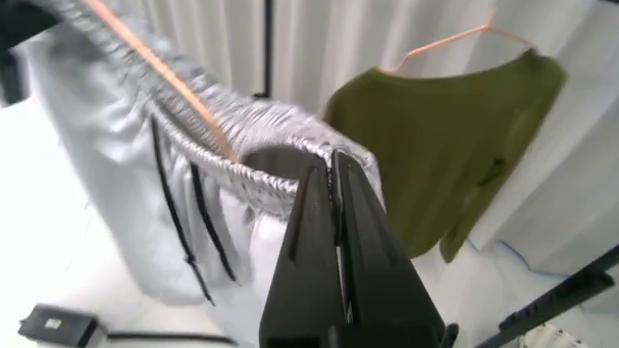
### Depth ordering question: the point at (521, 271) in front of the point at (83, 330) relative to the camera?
Nope.

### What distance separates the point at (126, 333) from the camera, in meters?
1.038 m.

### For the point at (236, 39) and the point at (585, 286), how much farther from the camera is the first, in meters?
0.943 m.

